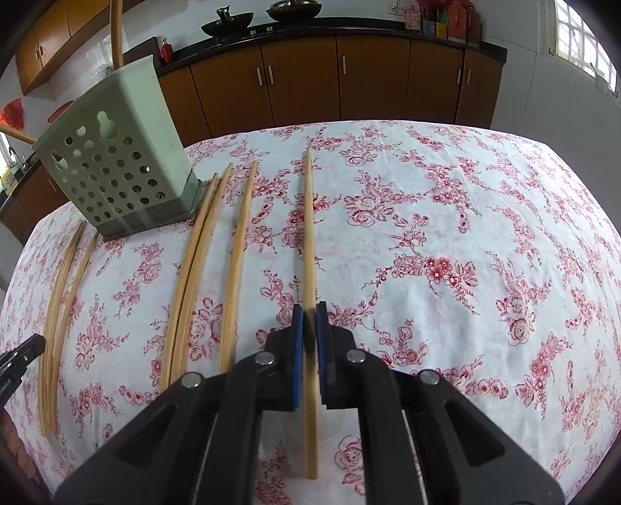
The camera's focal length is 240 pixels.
Q1. Depth to the surface at (x=212, y=384), please.
Options: 9.8 cm | 6.9 cm
A1. 6.9 cm

Q2. Depth of the surface at (x=468, y=269) from the viewer?
Options: 13.5 cm | 7.9 cm
A2. 13.5 cm

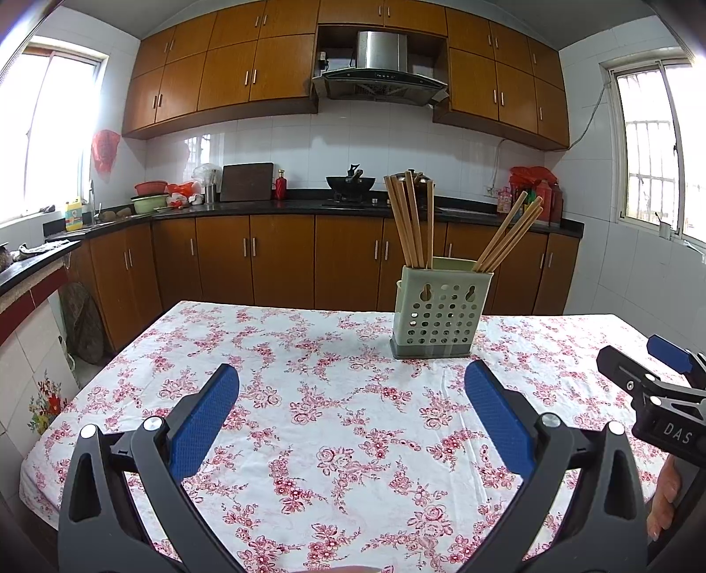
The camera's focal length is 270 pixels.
Q3. Depth to the surface at (x=354, y=71), please.
Options: 123.8 cm | 86.7 cm
A3. 123.8 cm

Q4. Depth of the surface at (x=171, y=225) from the viewer?
Options: 141.3 cm | 266.4 cm | 74.9 cm
A4. 141.3 cm

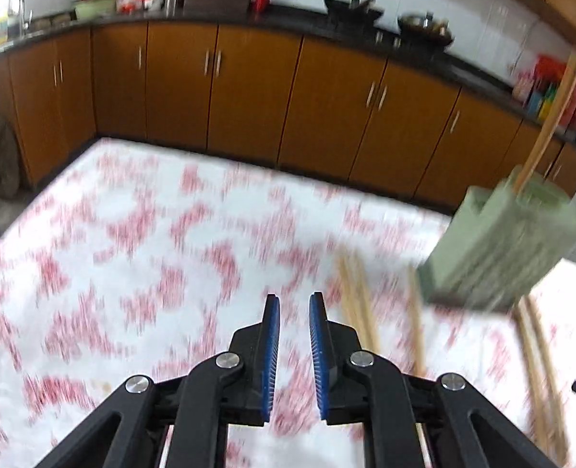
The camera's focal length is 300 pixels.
Q5. Depth to the surface at (x=104, y=130), please.
Options: 266.9 cm | 143.6 cm
A5. 143.6 cm

Q6. Depth of the surface at (x=106, y=164) from the viewer?
Options: 15.4 cm | 68.1 cm | 32.3 cm
A6. 32.3 cm

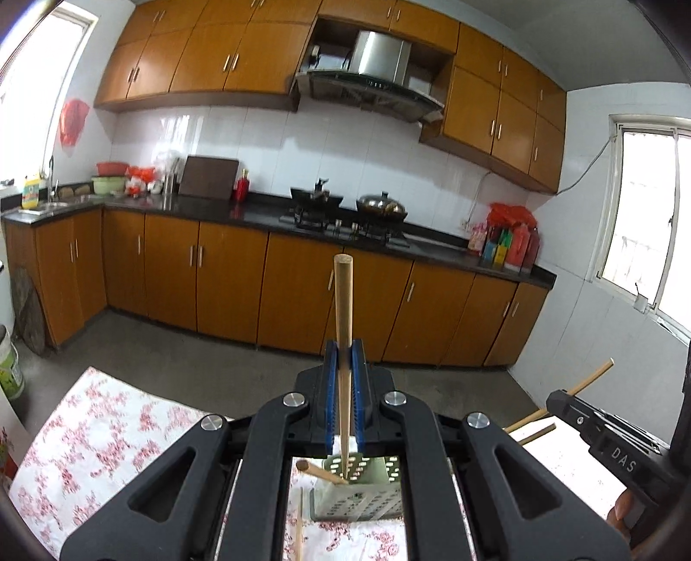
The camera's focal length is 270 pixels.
Q7. Depth to the surface at (x=192, y=83), please.
Options: 105.6 cm | 212.4 cm | 149.8 cm
A7. 105.6 cm

Q8. Depth of the surface at (x=155, y=244) from the viewer?
Options: 249.9 cm | 117.9 cm | 529.8 cm
A8. 117.9 cm

